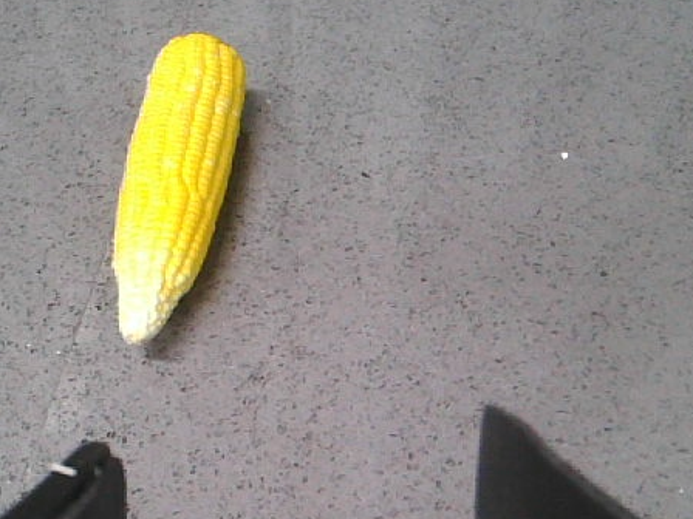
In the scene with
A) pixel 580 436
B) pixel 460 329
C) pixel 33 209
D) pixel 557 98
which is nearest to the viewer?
pixel 580 436

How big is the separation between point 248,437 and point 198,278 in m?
0.086

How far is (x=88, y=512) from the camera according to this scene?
94 millimetres

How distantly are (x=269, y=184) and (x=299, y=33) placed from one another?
135 millimetres

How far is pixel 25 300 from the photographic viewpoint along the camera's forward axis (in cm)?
34.2

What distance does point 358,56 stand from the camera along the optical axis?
469mm

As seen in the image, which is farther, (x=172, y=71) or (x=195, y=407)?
(x=172, y=71)

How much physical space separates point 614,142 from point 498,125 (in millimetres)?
61

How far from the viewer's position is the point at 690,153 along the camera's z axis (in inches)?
16.51

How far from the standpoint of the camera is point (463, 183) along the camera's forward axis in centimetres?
40.1

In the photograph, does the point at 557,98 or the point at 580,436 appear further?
the point at 557,98

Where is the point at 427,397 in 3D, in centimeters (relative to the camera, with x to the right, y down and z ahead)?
(3.4, 5.8, 31.9)

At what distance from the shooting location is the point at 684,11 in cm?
50.5

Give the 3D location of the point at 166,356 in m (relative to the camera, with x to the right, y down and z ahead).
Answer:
(-0.079, 0.042, 0.326)

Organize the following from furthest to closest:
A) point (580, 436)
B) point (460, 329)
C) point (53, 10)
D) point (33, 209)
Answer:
point (53, 10)
point (33, 209)
point (460, 329)
point (580, 436)

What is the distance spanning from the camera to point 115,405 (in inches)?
12.20

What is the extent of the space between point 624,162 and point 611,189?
2.2 cm

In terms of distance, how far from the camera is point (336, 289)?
0.353m

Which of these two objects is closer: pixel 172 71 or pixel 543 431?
pixel 543 431

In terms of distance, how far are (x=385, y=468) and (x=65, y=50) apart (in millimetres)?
328

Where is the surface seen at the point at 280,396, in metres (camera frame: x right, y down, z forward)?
(-0.027, 0.057, 0.316)

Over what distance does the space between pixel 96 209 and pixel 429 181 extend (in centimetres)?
17.1

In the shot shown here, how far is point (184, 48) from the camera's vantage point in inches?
15.39
